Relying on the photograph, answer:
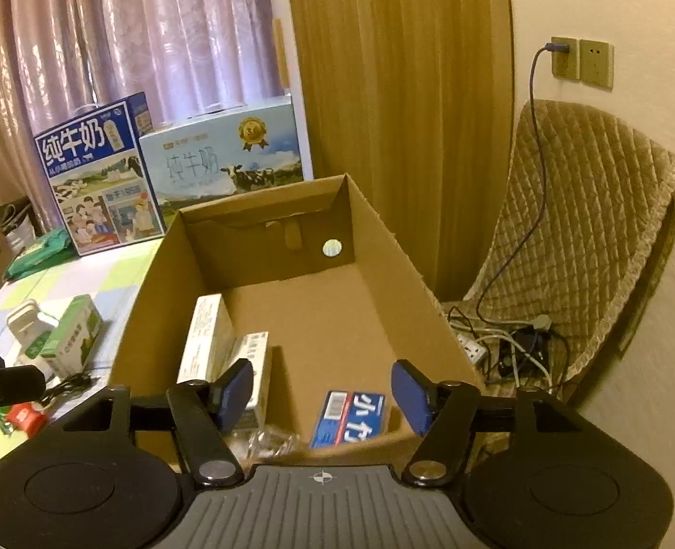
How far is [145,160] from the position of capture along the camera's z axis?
1.764 feet

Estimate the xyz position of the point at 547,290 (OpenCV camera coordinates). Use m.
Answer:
(0.426, 0.031, 0.637)

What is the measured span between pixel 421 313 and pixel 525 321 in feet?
1.970

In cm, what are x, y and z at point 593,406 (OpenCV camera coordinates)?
(56.6, 28.3, 60.0)

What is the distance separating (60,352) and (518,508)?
45.6 cm

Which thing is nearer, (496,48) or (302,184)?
(302,184)

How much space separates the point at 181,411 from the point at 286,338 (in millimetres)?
319

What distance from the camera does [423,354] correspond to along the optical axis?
0.836 feet

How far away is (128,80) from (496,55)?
1.386 metres

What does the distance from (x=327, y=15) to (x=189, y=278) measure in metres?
0.557

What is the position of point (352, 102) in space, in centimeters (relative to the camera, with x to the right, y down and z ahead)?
(3.3, -35.1, 67.5)

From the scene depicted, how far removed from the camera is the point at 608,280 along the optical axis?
0.464 metres

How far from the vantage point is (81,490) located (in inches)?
1.53

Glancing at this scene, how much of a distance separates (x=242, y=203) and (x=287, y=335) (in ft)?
0.534

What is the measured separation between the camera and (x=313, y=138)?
2.314 feet

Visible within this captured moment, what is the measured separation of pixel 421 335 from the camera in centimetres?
25.3

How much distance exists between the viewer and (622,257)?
1.405ft

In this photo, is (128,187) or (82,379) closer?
(82,379)

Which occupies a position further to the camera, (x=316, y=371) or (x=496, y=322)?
(x=496, y=322)

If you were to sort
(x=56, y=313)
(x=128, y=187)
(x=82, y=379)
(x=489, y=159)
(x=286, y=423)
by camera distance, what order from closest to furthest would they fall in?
(x=286, y=423) → (x=82, y=379) → (x=56, y=313) → (x=128, y=187) → (x=489, y=159)

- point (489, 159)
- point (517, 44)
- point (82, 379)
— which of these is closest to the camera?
point (82, 379)

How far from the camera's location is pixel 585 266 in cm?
52.2

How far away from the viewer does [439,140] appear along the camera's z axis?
754mm
